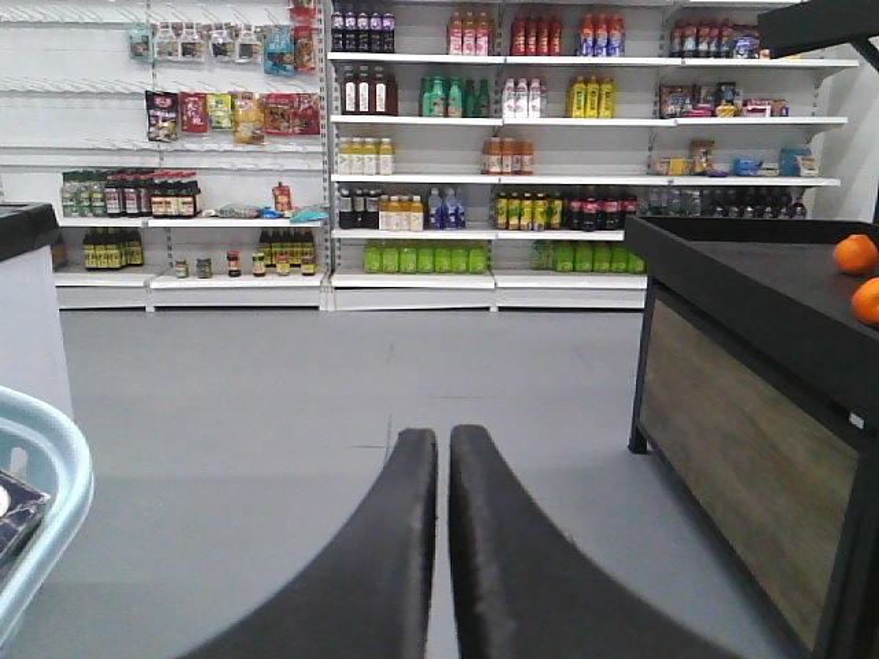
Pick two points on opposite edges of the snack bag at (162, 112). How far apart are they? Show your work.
Actual size ≈ 25.7 cm
Edges: (162, 92), (162, 142)
Apparent size = 142 - 92 = 50 px
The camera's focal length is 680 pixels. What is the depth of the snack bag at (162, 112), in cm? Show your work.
Distance from the camera = focal length · actual size / apparent size = 680 · 25.7 / 50 = 349.5 cm
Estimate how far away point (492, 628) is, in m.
0.063
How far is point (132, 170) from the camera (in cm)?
371.8
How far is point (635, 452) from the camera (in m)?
2.168
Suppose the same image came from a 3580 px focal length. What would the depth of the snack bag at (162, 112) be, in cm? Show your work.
Distance from the camera = focal length · actual size / apparent size = 3580 · 25.7 / 50 = 1840.1 cm
